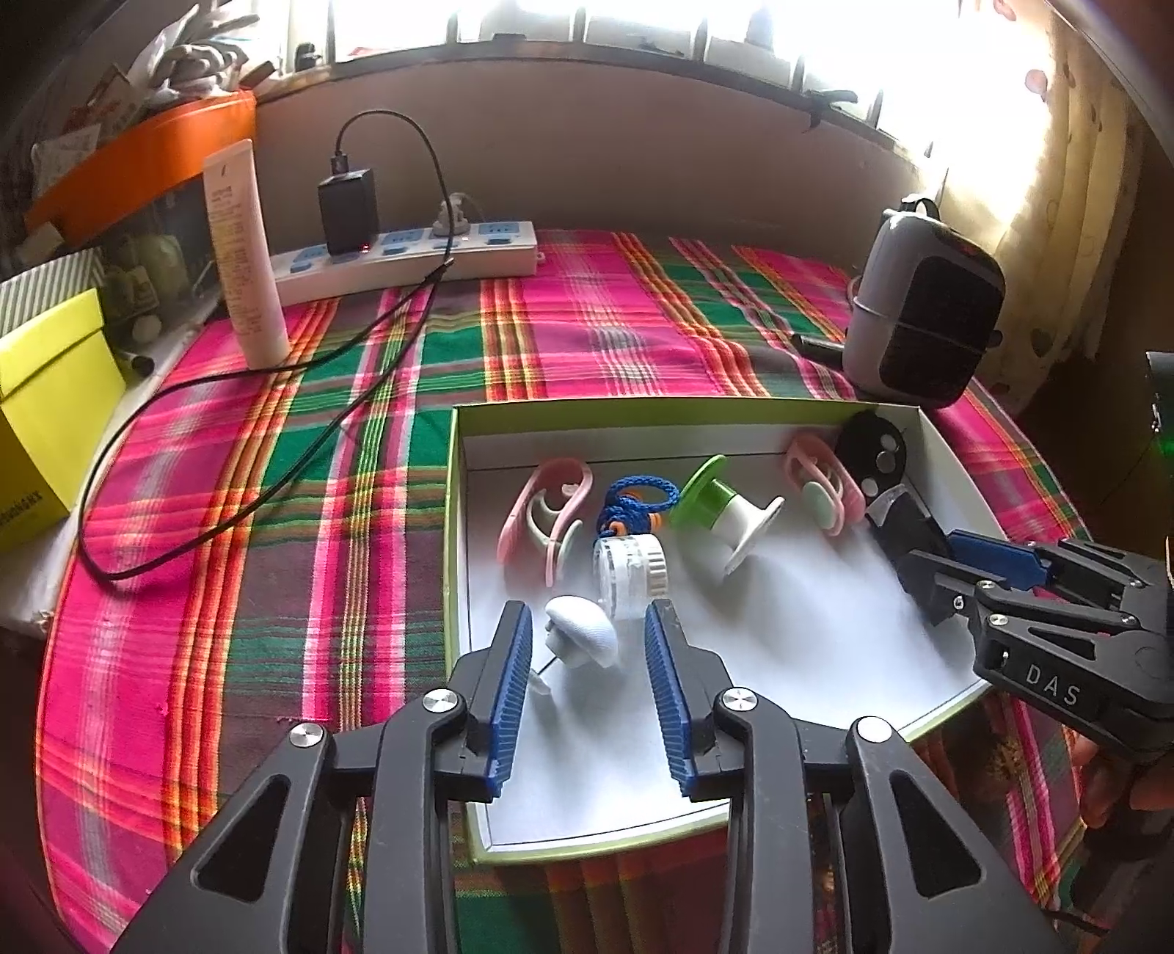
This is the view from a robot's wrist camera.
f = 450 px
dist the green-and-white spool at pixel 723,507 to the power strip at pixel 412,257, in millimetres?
Approximately 287mm.
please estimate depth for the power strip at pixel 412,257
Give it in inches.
Depth: 11.2in.
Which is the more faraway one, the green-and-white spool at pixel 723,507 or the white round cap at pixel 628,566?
I'd go with the green-and-white spool.
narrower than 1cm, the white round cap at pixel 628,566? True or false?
false
